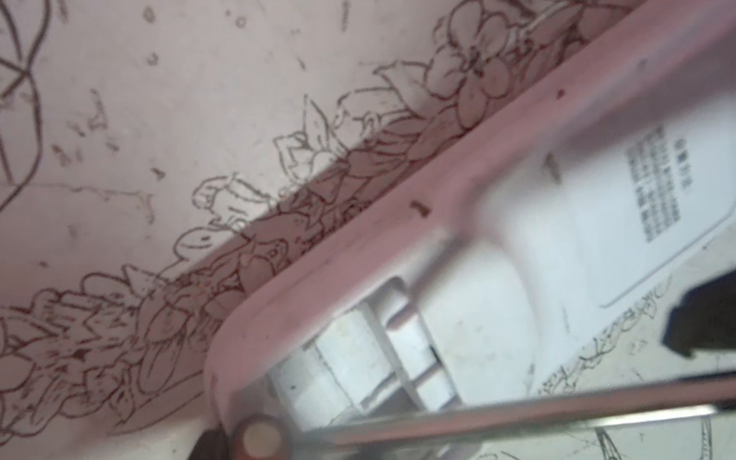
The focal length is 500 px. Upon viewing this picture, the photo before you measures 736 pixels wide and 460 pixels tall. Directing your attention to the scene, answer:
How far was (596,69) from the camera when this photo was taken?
0.105 meters

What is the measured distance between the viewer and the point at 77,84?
0.232ft

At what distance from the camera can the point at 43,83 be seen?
68mm

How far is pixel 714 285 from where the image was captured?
0.077 metres

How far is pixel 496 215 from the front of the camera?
0.326 ft

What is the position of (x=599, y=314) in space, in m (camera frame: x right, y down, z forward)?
(0.051, 0.017, 0.128)

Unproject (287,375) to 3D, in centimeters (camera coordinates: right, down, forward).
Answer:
(-1.5, 2.3, 9.0)

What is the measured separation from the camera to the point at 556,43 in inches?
4.47

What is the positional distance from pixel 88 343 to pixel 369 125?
65 mm

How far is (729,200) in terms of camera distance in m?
0.132

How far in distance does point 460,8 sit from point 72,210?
7.9cm

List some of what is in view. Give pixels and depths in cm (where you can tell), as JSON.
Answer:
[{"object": "white remote control", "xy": [604, 172], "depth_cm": 11.1}, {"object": "screwdriver", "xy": [526, 414]}]

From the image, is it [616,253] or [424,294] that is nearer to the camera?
[424,294]

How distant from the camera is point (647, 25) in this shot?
0.111 metres

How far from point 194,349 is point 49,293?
0.095 feet

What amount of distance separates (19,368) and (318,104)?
0.227ft

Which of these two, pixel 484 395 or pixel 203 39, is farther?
pixel 484 395
